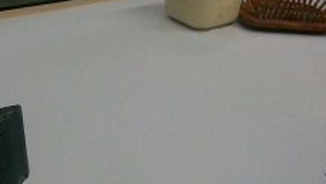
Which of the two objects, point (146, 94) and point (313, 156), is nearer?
point (313, 156)

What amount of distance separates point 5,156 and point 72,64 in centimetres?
24.6

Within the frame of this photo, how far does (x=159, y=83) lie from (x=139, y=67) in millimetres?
37

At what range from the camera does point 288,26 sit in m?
0.42

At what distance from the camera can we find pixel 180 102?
26.7 centimetres

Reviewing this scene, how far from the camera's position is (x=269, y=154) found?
0.717 ft

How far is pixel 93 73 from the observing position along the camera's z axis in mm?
302

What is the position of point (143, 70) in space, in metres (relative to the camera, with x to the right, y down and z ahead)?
(-0.020, -0.021, 0.312)

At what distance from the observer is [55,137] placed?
21.9 cm

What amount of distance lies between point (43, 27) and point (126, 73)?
16.0 cm

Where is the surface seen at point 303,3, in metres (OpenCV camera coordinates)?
(0.195, -0.123, 0.445)

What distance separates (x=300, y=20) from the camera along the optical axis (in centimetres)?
42.1

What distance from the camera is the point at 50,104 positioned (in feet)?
0.83

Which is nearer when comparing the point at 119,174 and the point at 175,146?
the point at 119,174

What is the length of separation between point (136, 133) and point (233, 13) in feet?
0.87

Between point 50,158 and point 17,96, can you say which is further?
point 17,96

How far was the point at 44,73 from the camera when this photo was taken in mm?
296
